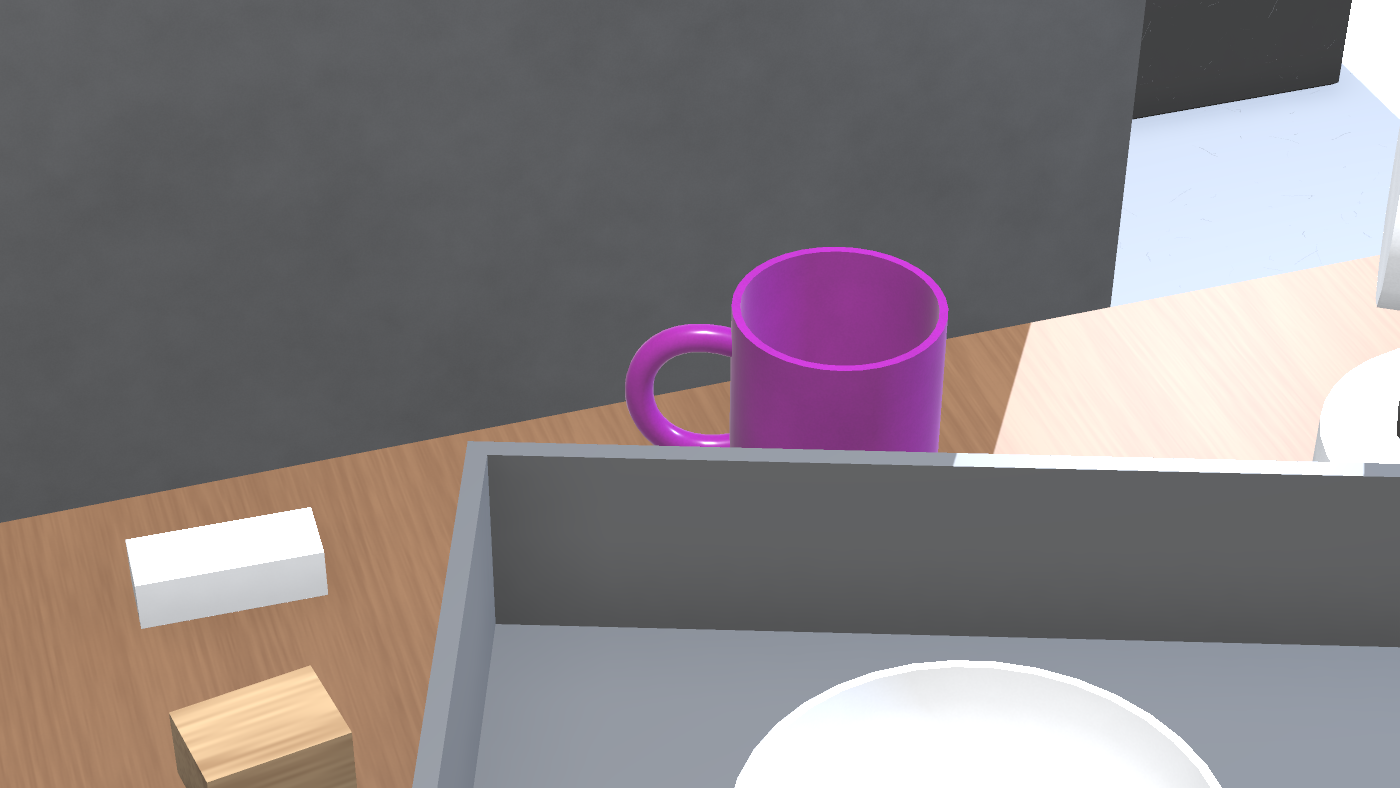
Input: Next: the surface at (1296, 411) or the block near (265, 737), which is closer to the camera? Tell me briefly.
Output: The block near (265, 737) is closer.
Input: Next: the surface at (1141, 6) or the surface at (1245, 768), which is closer to the camera? Tell me briefly.
Output: The surface at (1245, 768) is closer.
Input: Next: the surface at (1371, 317) or the surface at (297, 34), which is closer to the camera? Tell me briefly.
Output: The surface at (1371, 317) is closer.
Input: Please tell me the depth of the mug near (819, 327) as seen from the camera. Tell me briefly.
Output: 992 mm from the camera.
